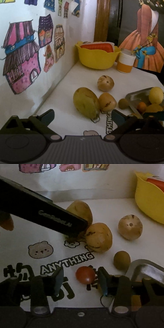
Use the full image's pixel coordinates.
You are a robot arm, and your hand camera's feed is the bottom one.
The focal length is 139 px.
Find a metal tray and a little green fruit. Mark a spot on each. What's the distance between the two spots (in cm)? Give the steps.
Metal tray: at (153, 272), depth ≈ 20.4 cm
Little green fruit: at (122, 260), depth ≈ 19.7 cm
Offset in the image plane ≈ 6.6 cm
Depth offset = 20.4 - 19.7 = 0.7 cm
Total distance = sqrt(offset in the image plane^2 + depth offset^2) = sqrt(6.6^2 + 0.7^2) = 6.6 cm
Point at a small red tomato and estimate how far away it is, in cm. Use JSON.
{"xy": [85, 274], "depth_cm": 16.9}
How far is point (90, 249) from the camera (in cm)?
22.8
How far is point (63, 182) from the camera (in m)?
0.277
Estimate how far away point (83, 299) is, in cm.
16.0
